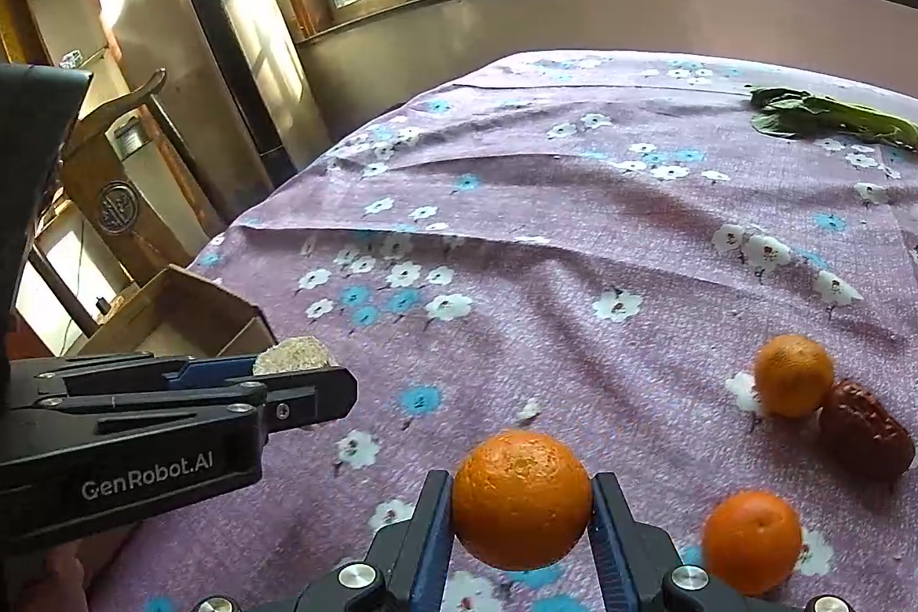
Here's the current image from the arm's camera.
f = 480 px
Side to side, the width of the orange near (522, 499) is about 3.4 centimeters.
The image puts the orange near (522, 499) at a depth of 10.8 centimeters.
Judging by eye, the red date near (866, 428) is 13.9 centimeters from the camera.
